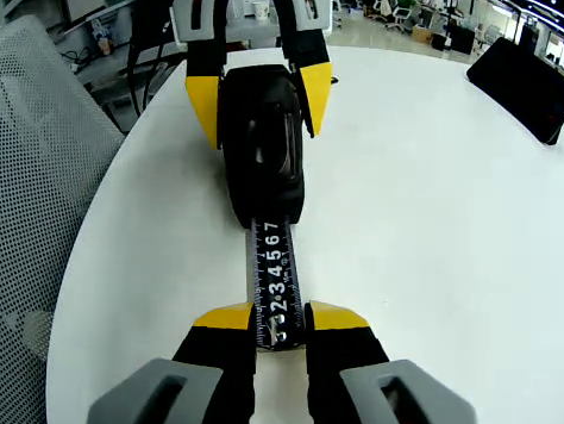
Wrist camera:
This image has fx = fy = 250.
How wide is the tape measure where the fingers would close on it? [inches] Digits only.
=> 1
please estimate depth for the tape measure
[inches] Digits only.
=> 5
